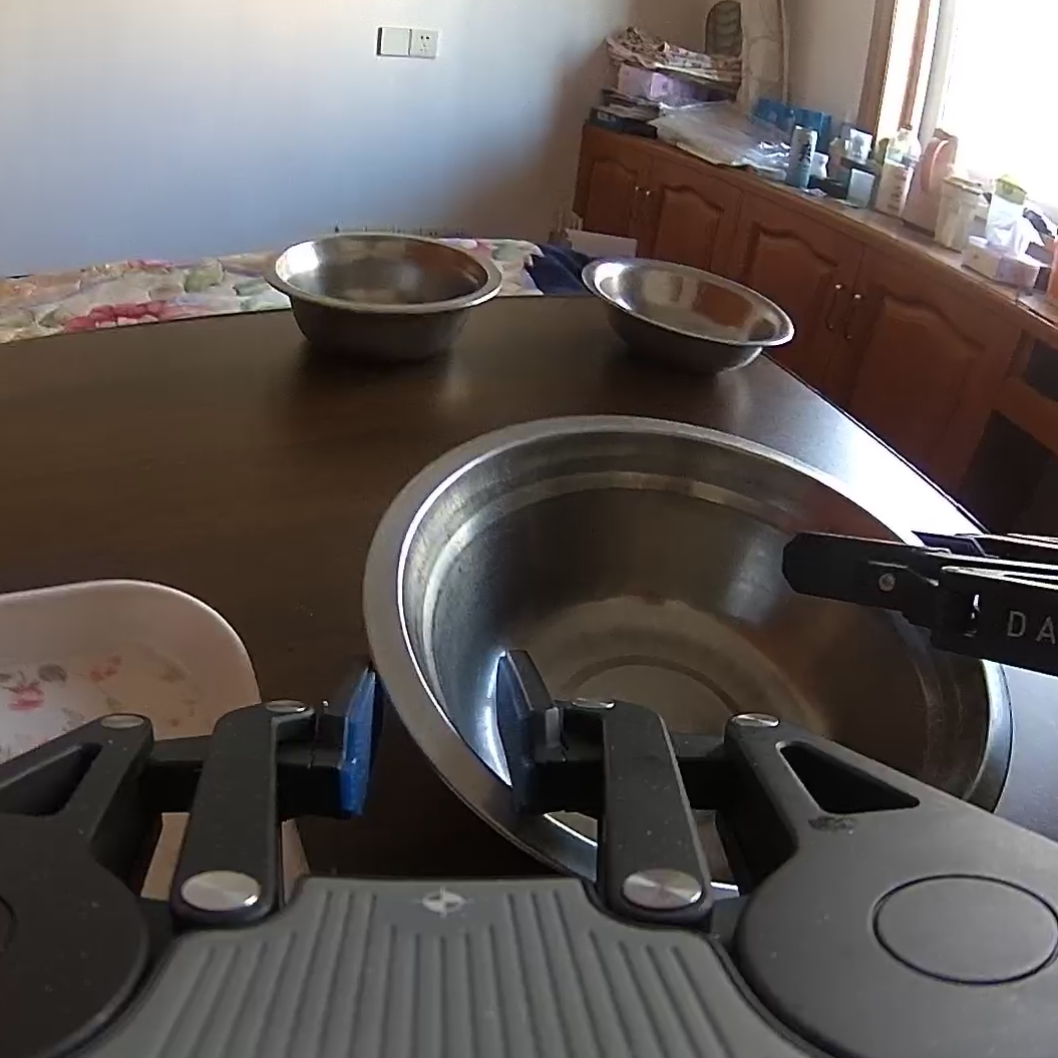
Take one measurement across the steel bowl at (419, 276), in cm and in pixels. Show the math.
Real span ≈ 10.3 cm
Edges: (283, 293), (487, 300)
Apparent span = √((487 - 283)² + (300 - 293)²) = 204 px
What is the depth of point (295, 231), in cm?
198.8
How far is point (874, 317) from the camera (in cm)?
124.2
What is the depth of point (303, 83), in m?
1.757
